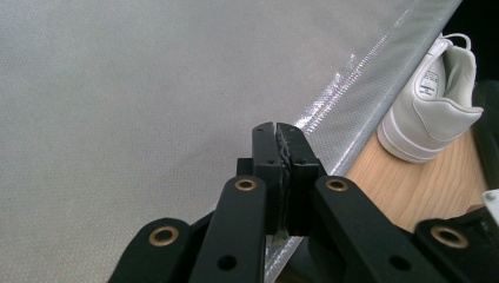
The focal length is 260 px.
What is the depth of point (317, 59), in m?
0.150
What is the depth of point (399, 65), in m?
0.146
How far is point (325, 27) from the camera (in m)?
0.165
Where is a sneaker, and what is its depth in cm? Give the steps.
Location: (432, 114)
Opposite edges: (403, 158), (473, 55)
Apparent span = √((473 − 403)² + (158 − 55)²) = 125 px
True span ≈ 14.7 cm
Distance from the camera = focal length × true span ÷ apparent span = 260 × 14.7 ÷ 125 = 30.6 cm
